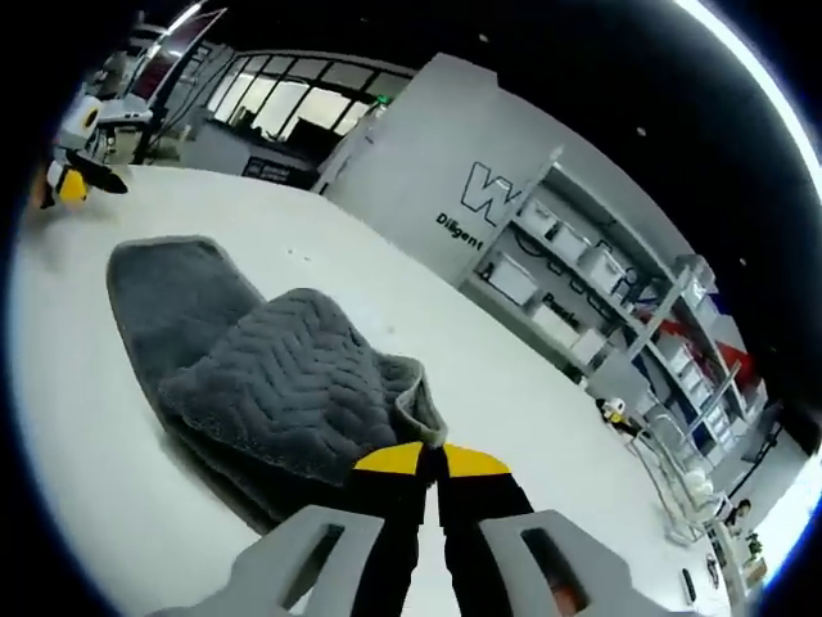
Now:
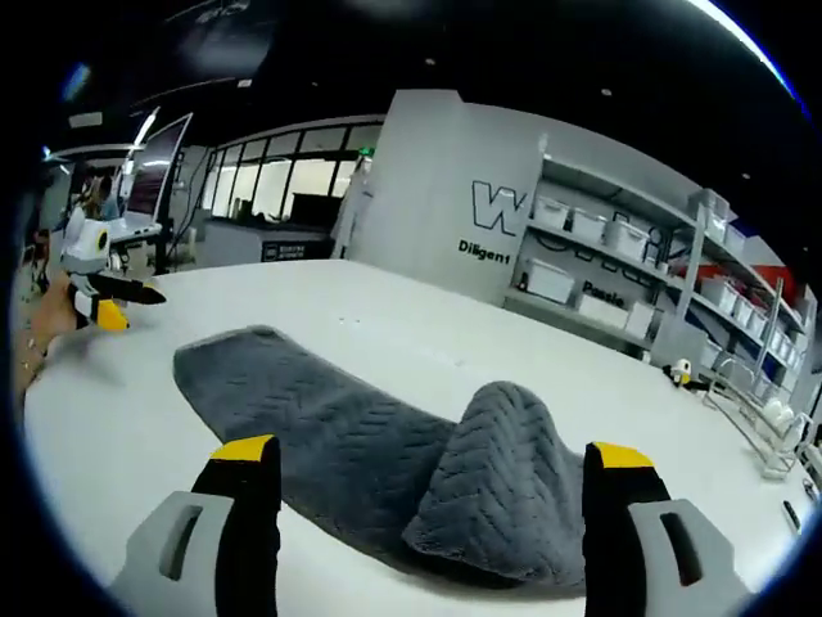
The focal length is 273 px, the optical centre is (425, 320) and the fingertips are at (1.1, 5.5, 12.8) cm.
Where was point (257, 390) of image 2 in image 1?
[177, 302]
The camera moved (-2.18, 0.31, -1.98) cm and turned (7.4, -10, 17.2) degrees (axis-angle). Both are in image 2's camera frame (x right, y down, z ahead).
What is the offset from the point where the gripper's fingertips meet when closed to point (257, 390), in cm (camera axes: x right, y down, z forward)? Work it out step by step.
In image 1: (177, 302)
Lens distortion: too large to triangulate
Depth by eye ≈ 22.7 cm
Right of the camera ≈ -16.7 cm
Down from the camera ≈ 6.9 cm
From the fingertips = (right, down, depth) - fingertips = (-16.7, 6.9, 22.7) - (1.1, 5.5, 12.8) = (-17.8, 1.4, 9.9) cm
Would the fingertips close on that exact spot? no
